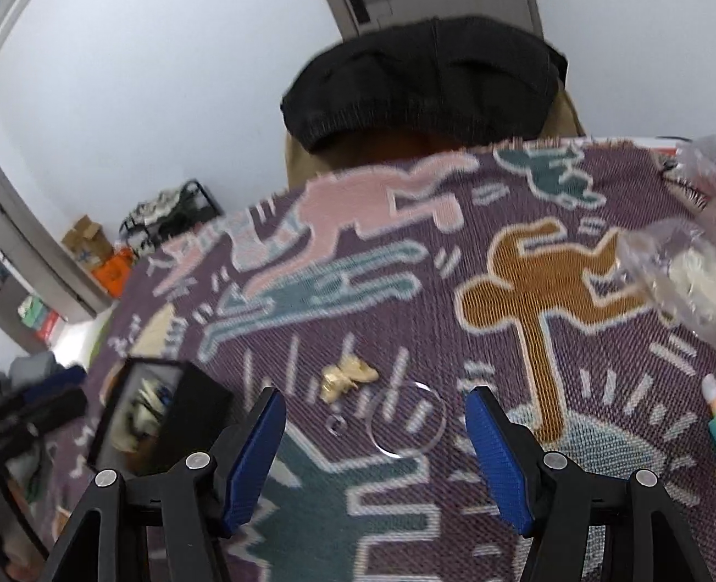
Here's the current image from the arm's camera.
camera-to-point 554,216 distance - 10.6 in
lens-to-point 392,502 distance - 6.7 in
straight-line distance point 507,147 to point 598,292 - 8.4 in
